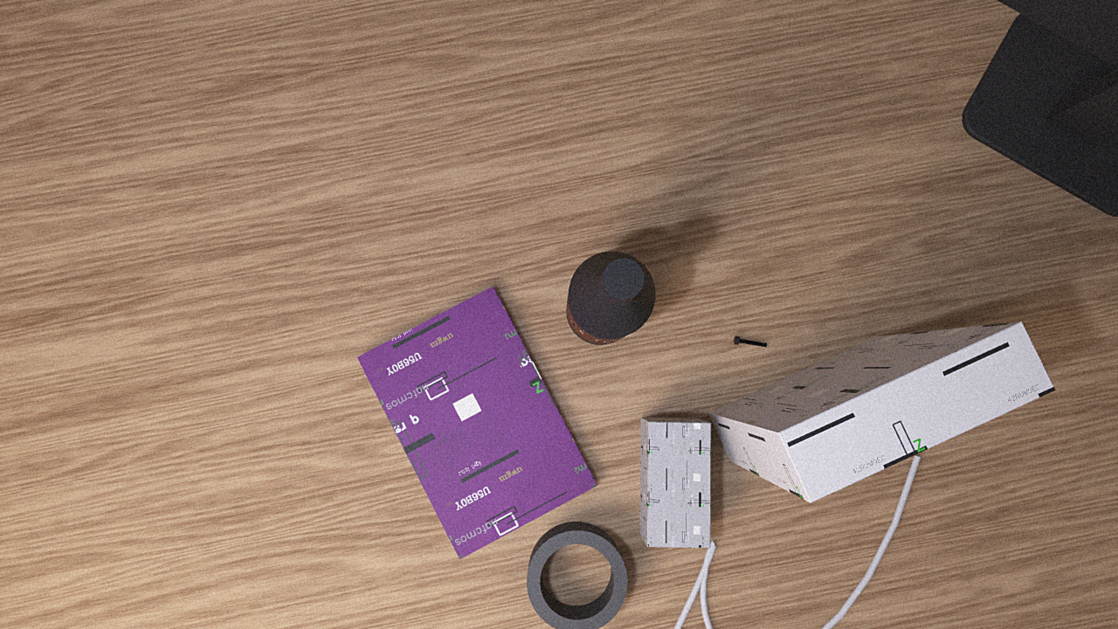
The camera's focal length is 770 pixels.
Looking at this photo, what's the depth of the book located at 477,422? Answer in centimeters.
83.0
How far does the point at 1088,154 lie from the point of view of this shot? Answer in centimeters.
86.0
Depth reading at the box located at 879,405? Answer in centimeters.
58.0
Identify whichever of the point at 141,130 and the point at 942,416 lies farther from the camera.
point at 141,130
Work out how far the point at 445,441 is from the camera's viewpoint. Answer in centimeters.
82.8
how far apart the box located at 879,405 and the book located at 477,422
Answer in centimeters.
41.6
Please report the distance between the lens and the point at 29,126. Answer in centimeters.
87.0
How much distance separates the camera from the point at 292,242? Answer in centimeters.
86.1
